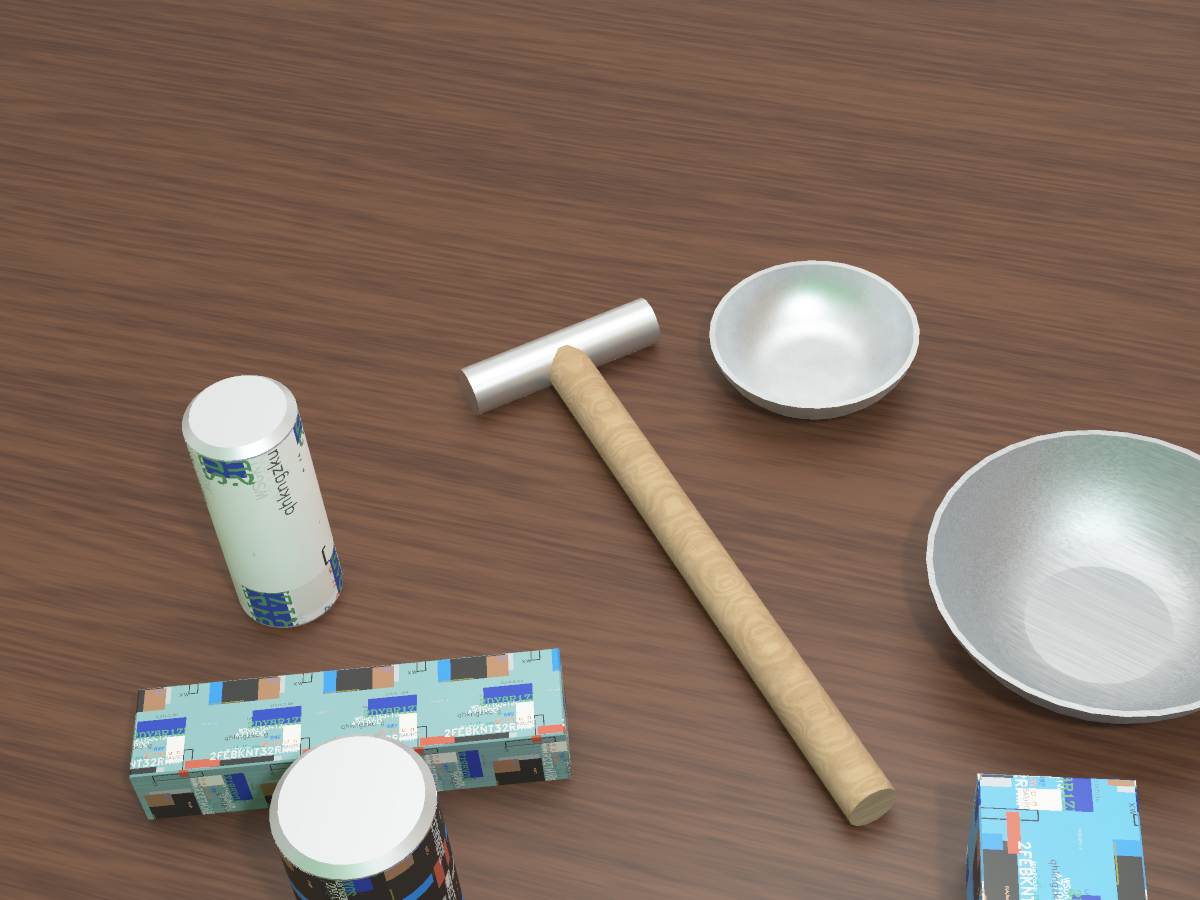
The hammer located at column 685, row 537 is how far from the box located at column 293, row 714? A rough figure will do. 0.21 meters
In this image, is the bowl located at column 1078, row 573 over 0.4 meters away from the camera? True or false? True
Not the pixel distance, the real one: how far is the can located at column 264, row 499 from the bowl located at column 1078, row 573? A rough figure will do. 0.40 meters
